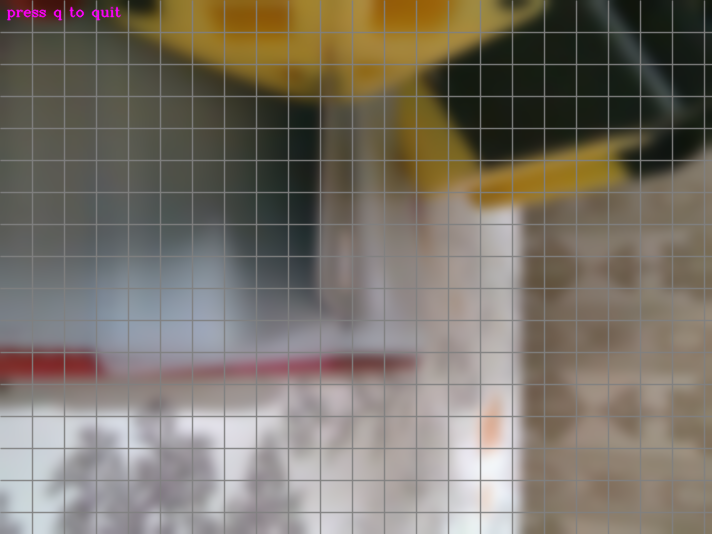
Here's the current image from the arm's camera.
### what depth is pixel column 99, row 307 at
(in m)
0.065

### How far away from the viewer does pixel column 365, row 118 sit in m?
0.133

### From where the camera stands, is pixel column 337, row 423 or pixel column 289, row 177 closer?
pixel column 289, row 177

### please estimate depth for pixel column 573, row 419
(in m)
0.543

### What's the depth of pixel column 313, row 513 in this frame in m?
0.123

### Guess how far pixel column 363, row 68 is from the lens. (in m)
0.080

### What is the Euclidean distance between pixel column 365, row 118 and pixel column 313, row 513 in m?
0.093

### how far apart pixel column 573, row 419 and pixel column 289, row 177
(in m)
0.520

